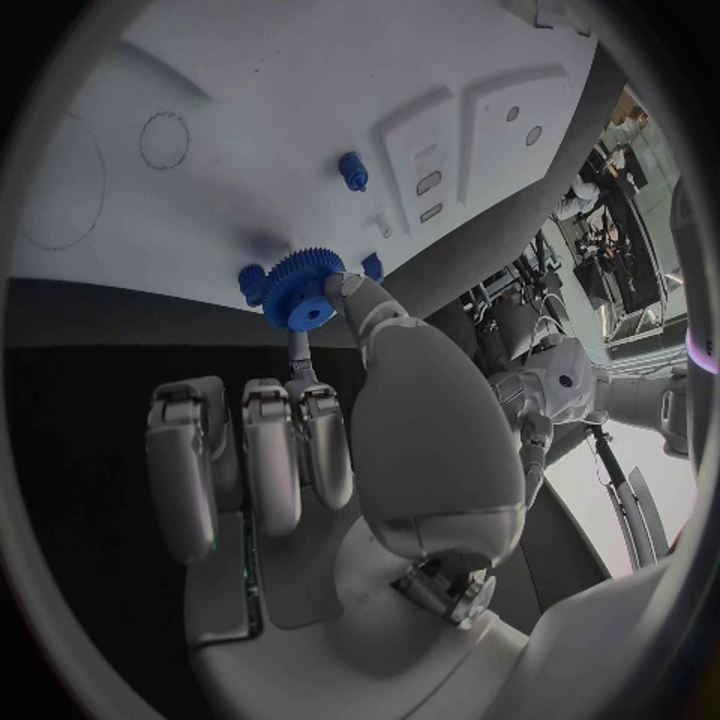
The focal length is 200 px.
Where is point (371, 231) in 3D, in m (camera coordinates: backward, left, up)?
(-0.163, -0.015, 0.090)

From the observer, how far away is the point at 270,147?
0.071 meters

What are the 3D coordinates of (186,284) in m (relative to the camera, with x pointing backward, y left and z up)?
(-0.106, 0.114, 0.041)

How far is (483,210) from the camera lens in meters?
0.193

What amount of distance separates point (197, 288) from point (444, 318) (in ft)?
4.194

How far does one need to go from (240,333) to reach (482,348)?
270.5 centimetres

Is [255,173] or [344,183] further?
[344,183]

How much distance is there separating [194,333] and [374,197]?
0.187 meters

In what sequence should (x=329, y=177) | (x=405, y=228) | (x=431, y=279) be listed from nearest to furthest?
1. (x=329, y=177)
2. (x=405, y=228)
3. (x=431, y=279)

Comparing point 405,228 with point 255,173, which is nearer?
point 255,173

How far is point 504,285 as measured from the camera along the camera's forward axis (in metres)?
1.114

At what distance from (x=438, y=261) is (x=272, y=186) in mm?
282

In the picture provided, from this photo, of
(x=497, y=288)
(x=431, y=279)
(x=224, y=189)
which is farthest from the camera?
(x=497, y=288)

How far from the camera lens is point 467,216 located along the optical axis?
195 mm

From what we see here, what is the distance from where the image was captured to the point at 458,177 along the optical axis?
0.446 feet

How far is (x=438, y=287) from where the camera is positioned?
0.416m

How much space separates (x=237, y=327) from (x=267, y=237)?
10.9 centimetres

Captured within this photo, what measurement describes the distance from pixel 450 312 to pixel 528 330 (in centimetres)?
64.6

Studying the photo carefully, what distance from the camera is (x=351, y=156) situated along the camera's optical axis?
0.304ft

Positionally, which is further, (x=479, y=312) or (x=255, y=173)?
(x=479, y=312)

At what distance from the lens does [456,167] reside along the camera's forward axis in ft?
0.406

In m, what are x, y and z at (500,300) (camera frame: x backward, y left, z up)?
(-1.304, -1.130, 0.369)

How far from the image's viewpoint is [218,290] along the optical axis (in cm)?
12.9
